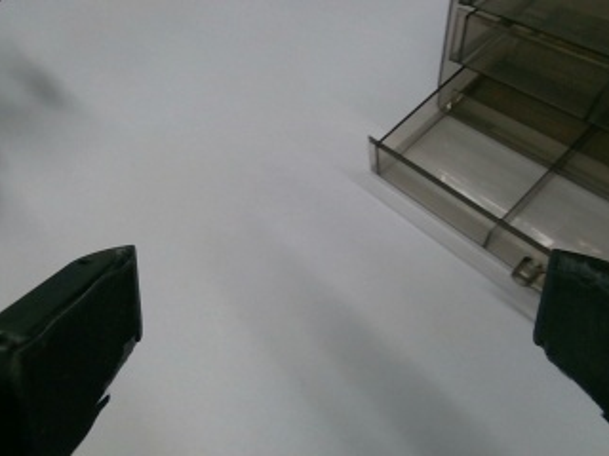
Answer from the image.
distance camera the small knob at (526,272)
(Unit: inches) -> ~7.2 in
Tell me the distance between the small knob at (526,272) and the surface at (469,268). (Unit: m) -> ~0.029 m
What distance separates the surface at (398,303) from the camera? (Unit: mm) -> ~203 mm
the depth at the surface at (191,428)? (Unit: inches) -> ~7.4 in
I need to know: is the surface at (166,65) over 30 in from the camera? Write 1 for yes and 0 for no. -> 0
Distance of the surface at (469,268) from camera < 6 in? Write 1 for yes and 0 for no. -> 0
